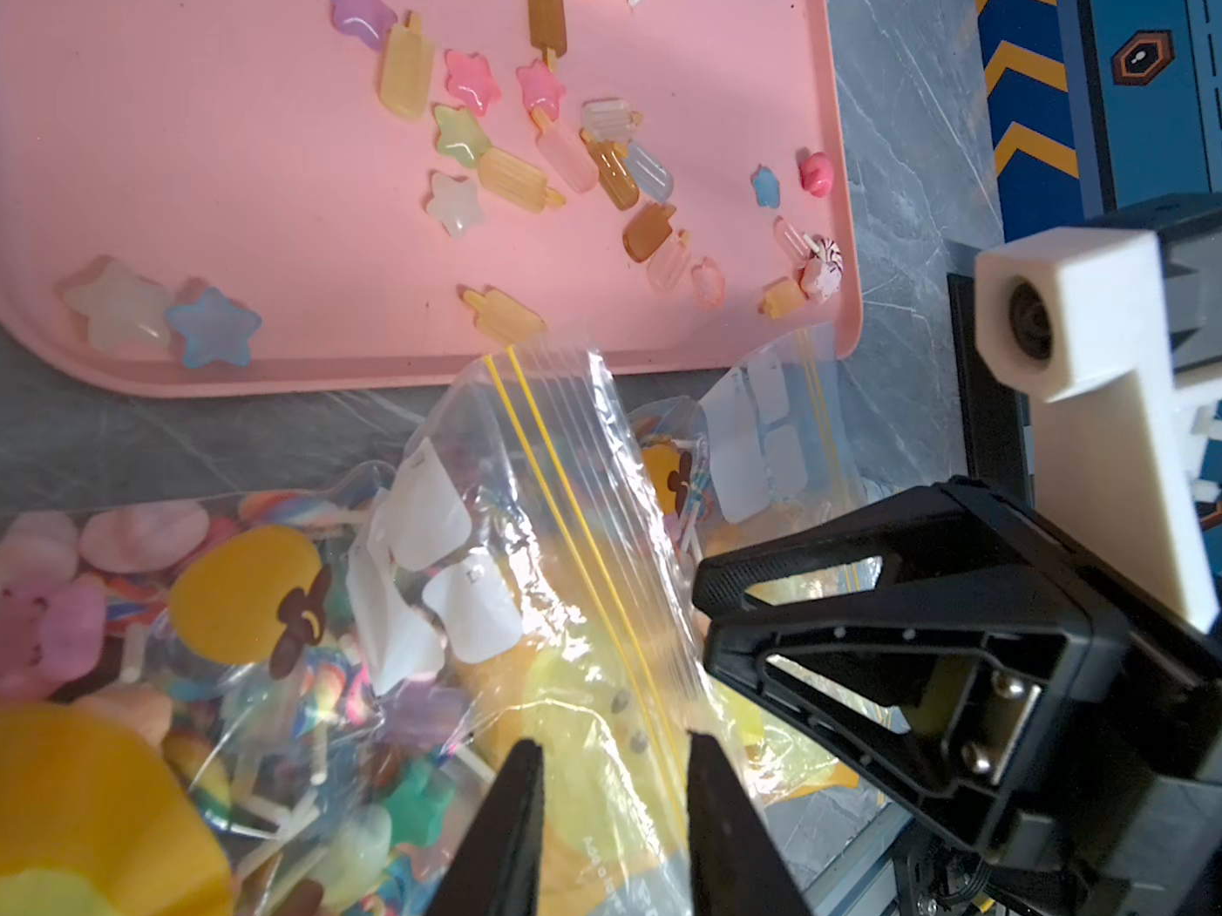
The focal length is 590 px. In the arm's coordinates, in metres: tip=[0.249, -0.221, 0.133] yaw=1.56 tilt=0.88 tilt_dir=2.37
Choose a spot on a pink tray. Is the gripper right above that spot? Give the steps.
Pink tray: at (169, 127)
Where the gripper would land: (439, 676)
Error right in the picture ≈ -0.063 m
Error up in the picture ≈ 0.136 m
Picture right, in the arm's axes = (cos(yaw), sin(yaw)) = (cos(1.56), sin(1.56)) = (0.011, 1.000)
Picture up, in the arm's axes = (-sin(yaw), cos(yaw)) = (-1.000, 0.011)
Move = error right × picture right + error up × picture up = -0.063 × (0.011, 1.000) + 0.136 × (-1.000, 0.011) = (-0.137, -0.062) m
Goal = tip + move = (0.249, -0.221) + (-0.137, -0.062) = (0.112, -0.283) m
Length of the move = √((-0.137)² + (-0.062)²) = 0.150 m
Lined up (within 0.02 m)? 0.150 ≥ 0.02, so no
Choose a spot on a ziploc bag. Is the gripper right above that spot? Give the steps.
Ziploc bag: at (518, 581)
Where the gripper would land: (439, 676)
Error right in the picture ≈ 0.014 m
Error up in the picture ≈ 0.022 m
Picture right, in the arm's axes = (cos(yaw), sin(yaw)) = (cos(1.56), sin(1.56)) = (0.011, 1.000)
Picture up, in the arm's axes = (-sin(yaw), cos(yaw)) = (-1.000, 0.011)
Move = error right × picture right + error up × picture up = 0.014 × (0.011, 1.000) + 0.022 × (-1.000, 0.011) = (-0.022, 0.014) m
Goal = tip + move = (0.249, -0.221) + (-0.022, 0.014) = (0.227, -0.207) m
Length of the move = √((-0.022)² + 0.014²) = 0.026 m
Lined up (within 0.02 m)? 0.026 ≥ 0.02, so no
